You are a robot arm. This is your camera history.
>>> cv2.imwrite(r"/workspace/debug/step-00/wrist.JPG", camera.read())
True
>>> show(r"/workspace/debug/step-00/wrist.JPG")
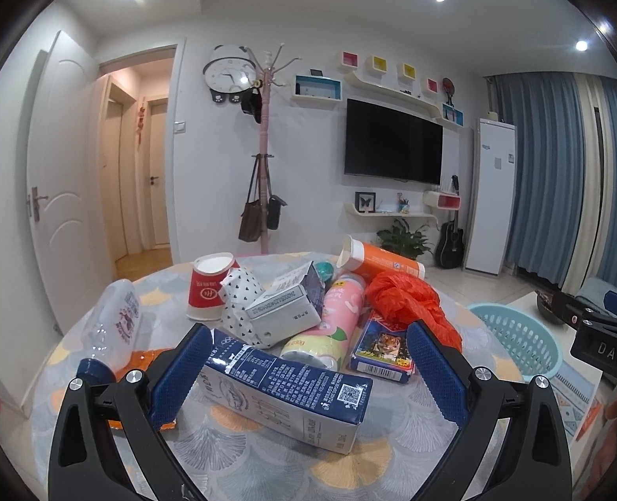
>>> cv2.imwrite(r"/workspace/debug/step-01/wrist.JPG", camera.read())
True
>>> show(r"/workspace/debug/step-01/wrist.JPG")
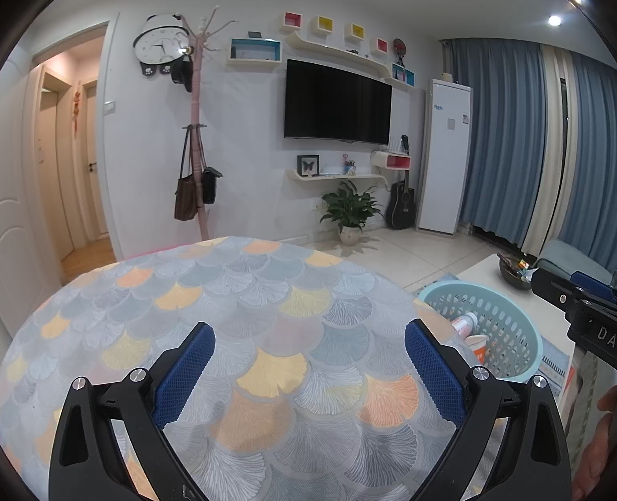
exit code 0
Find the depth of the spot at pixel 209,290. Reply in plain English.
The estimated depth of the spot at pixel 209,290 from the camera is 0.26 meters.
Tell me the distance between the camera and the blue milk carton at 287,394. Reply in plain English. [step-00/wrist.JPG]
From where the picture was taken, the blue milk carton at 287,394 is about 0.13 meters away.
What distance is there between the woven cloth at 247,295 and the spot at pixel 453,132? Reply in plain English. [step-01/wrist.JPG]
The woven cloth at 247,295 and the spot at pixel 453,132 are 2.62 meters apart.
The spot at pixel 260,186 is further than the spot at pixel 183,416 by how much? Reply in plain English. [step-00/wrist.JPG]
The extra depth of the spot at pixel 260,186 over the spot at pixel 183,416 is 1.33 meters.
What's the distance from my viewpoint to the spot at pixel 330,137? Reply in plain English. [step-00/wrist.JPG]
Along the camera's viewing axis, the spot at pixel 330,137 is 1.75 meters out.
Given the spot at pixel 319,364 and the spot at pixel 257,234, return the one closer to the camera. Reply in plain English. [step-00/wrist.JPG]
Comparing the spot at pixel 319,364 with the spot at pixel 257,234, the nearer to the camera is the spot at pixel 319,364.
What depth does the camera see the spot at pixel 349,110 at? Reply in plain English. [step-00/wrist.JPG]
The spot at pixel 349,110 is at a depth of 1.65 meters.
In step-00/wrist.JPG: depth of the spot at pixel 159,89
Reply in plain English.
The spot at pixel 159,89 appears at a camera distance of 2.19 meters.
